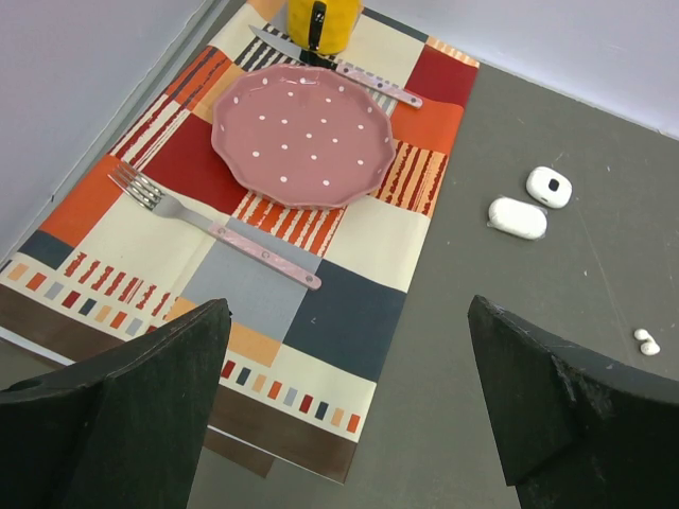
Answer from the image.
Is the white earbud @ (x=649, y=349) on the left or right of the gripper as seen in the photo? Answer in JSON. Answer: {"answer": "right"}
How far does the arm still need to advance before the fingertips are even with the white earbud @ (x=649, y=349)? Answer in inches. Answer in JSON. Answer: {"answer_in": 5}
